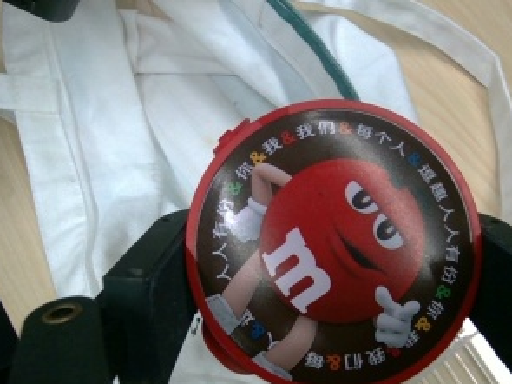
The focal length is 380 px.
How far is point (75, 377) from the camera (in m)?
0.05
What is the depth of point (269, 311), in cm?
7.5
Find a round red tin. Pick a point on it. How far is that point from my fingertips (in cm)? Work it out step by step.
Where the fingertips would meet: at (320, 237), depth: about 11.2 cm
Round red tin: at (332, 252), depth: about 7.6 cm
Forward = object depth - fingertip depth = 7.6 - 11.2 = -3.6 cm
Right of the fingertips: about -0.1 cm
Down from the fingertips: about 0.0 cm
Total distance = sqrt(forward^2 + right^2 + down^2) = sqrt((-3.6)^2 + (-0.1)^2 + 0.0^2) = 3.6 cm
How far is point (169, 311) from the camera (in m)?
0.07
